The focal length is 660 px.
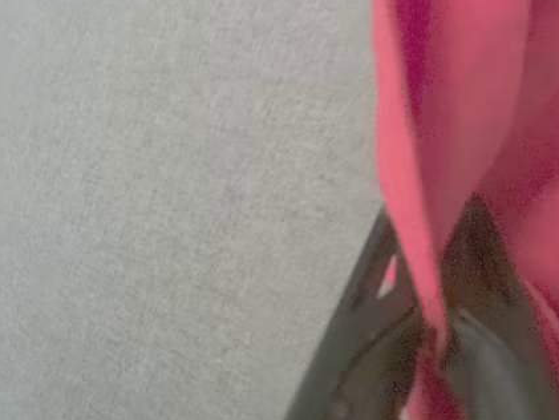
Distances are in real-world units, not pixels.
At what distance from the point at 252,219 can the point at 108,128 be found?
0.427 feet

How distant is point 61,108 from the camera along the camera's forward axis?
396 millimetres

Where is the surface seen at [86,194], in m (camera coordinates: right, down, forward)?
(-0.094, -0.009, 0.355)

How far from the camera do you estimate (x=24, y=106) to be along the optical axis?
1.438 ft

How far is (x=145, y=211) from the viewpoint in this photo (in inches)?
12.21

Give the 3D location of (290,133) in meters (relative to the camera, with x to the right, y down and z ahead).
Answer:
(0.004, -0.028, 0.245)

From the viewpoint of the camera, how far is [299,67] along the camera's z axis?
249 millimetres

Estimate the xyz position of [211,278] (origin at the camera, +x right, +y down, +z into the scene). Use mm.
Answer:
(-25, 26, 267)

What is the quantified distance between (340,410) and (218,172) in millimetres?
211

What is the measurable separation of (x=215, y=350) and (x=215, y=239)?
4.2 centimetres

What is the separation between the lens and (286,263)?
23.7cm

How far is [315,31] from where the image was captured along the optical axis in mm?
246

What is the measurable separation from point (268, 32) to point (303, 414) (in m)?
0.219

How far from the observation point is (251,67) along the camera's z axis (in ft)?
0.889

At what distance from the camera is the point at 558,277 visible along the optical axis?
0.125 metres

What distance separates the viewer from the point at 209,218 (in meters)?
0.274
